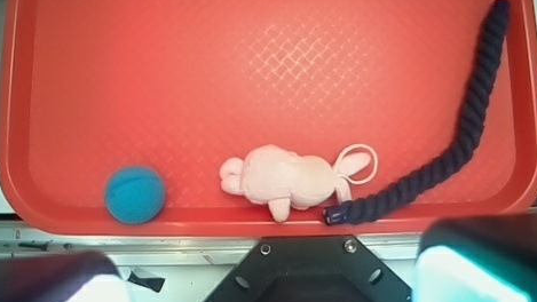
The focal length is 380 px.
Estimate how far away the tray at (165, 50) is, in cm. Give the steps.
True size ≈ 40.4 cm
Edge pixels: (5, 44), (536, 44)
Size in pixels = 536 - 5 = 531 px
Distance from the camera = focal length * true size / size in pixels = 380 * 40.4 / 531 = 28.9 cm
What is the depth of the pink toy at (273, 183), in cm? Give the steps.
True size ≈ 10.4 cm
Edge pixels: (221, 184), (367, 182)
Size in pixels = sqrt((367 - 221)^2 + (184 - 182)^2) = 146 px
Distance from the camera = focal length * true size / size in pixels = 380 * 10.4 / 146 = 27.1 cm
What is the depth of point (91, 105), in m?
0.28
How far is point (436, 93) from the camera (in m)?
0.29
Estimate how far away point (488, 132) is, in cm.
29.0
